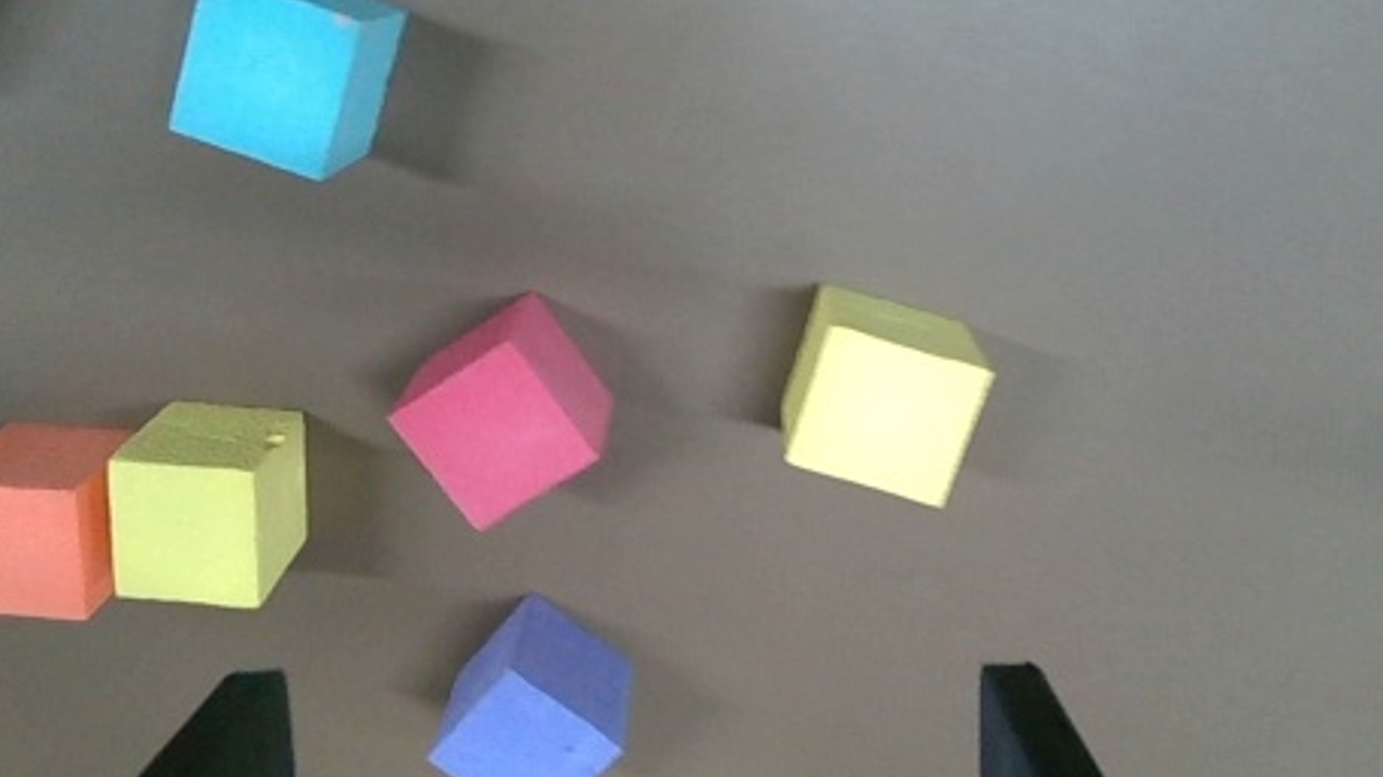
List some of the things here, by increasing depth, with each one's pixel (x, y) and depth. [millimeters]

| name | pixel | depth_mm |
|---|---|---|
| yellow cube | [882, 394] | 444 |
| pink cube | [506, 412] | 447 |
| yellow cube | [210, 503] | 459 |

